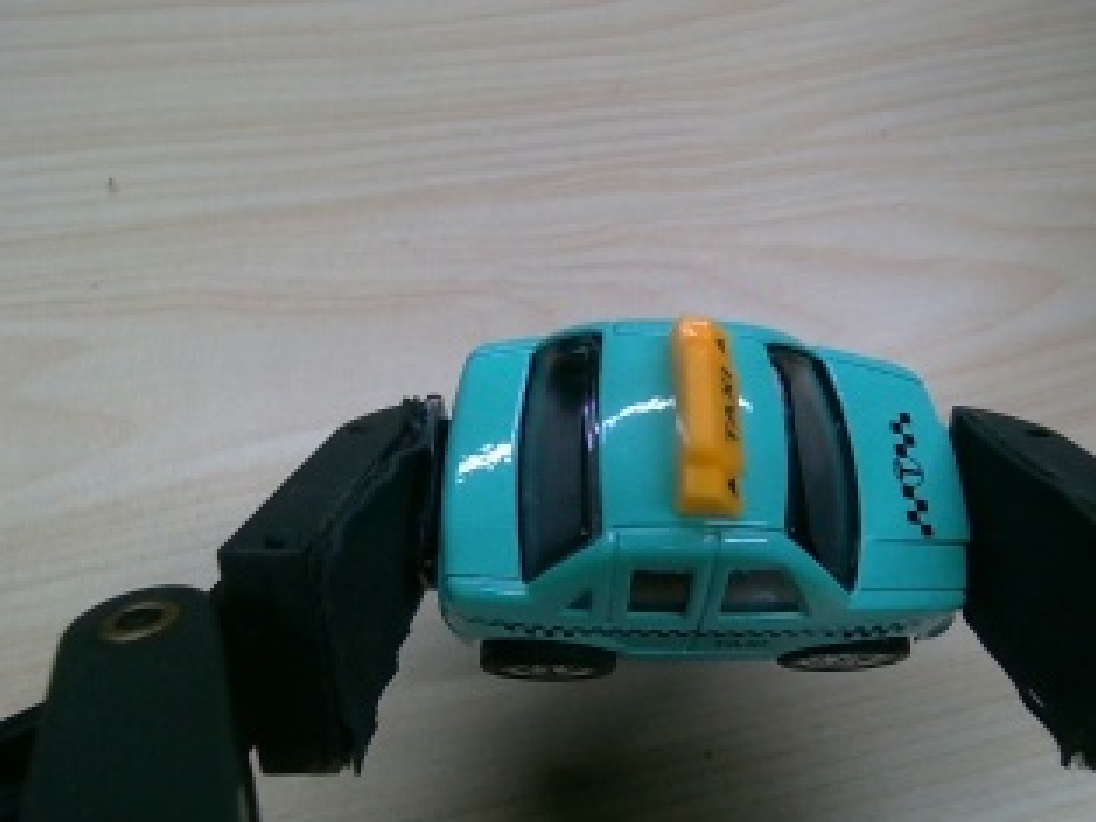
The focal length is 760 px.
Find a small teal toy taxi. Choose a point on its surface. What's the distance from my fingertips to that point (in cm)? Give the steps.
Where the fingertips would meet: at (691, 470), depth: about 11.4 cm
Small teal toy taxi: at (698, 501), depth: about 7.0 cm
Forward = object depth - fingertip depth = 7.0 - 11.4 = -4.4 cm
Right of the fingertips: about -0.3 cm
Down from the fingertips: about 0.0 cm
Distance = sqrt(forward^2 + right^2 + down^2) = sqrt((-4.4)^2 + (-0.3)^2 + 0.0^2) = 4.4 cm
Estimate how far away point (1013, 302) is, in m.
0.173
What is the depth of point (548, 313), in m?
0.165
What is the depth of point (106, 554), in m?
0.135
